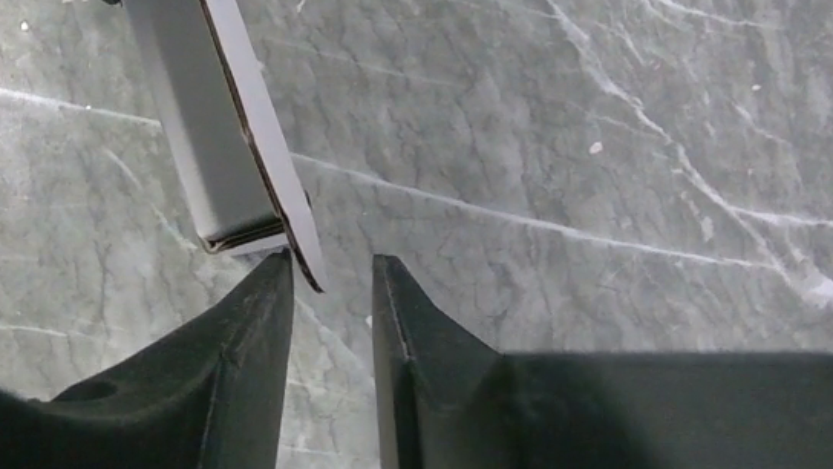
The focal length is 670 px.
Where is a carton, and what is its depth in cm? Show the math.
Pixel: (202, 86)
Opposite edges: (149, 73), (249, 39)
Size in the image = √((249 − 149)² + (73 − 39)²) = 106 px
Real size ≈ 2.4 cm
Depth = focal length × real size ÷ size in the image = 670 × 2.4 ÷ 106 = 15.2 cm
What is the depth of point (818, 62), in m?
0.272
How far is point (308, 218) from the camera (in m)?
0.155
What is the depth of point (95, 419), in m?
0.042
